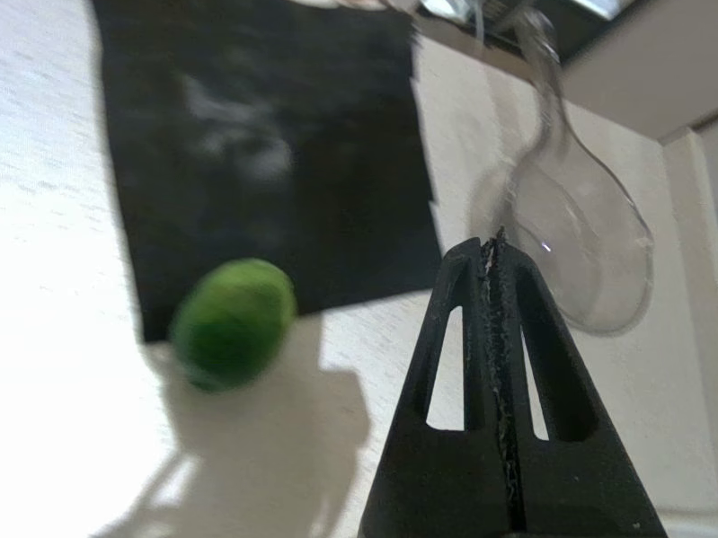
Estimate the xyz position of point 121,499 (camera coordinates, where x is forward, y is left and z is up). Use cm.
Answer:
(32.6, 12.9, -12.7)

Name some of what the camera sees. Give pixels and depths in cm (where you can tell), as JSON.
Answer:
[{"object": "lime", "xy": [234, 321], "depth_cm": 31.0}, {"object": "clear glass measuring jug", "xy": [580, 251]}]

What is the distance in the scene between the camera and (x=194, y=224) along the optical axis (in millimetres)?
385

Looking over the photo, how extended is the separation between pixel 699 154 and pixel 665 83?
189mm

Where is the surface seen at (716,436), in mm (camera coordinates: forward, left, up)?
(539, -364, -172)

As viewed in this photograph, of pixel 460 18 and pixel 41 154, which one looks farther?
pixel 460 18

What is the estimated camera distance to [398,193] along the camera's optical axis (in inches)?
18.41

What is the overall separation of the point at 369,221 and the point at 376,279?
4.6 cm

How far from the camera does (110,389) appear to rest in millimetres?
339

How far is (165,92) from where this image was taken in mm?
403

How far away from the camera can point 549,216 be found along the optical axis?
461mm

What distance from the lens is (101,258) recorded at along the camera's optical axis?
357 millimetres

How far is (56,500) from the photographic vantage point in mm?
313

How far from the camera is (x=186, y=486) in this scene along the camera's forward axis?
34.1 centimetres

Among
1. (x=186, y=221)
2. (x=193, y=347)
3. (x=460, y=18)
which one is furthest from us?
(x=460, y=18)

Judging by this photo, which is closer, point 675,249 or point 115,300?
point 115,300

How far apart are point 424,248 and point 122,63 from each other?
245mm

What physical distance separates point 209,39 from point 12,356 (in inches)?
9.73
